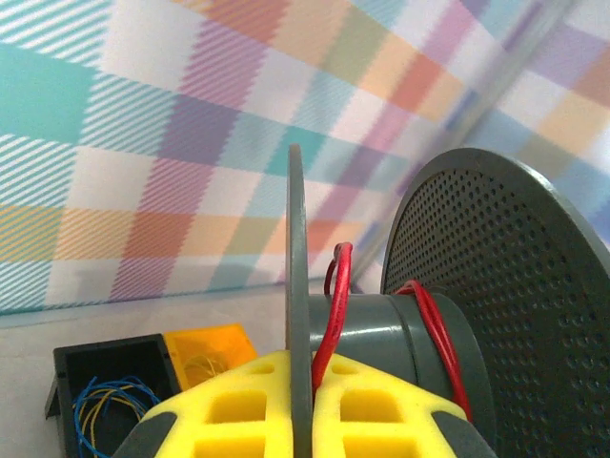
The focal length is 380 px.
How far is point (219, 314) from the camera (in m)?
0.665
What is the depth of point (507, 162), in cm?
11.2
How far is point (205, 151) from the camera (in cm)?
50.6
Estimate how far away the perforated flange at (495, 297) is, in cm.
11.9
